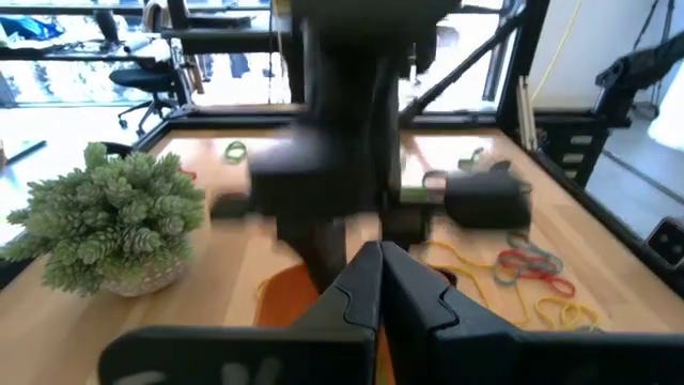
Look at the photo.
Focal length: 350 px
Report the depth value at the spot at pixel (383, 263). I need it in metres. about 0.09 meters
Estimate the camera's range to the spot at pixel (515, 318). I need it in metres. about 0.34 meters
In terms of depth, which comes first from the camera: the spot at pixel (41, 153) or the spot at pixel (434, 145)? the spot at pixel (434, 145)
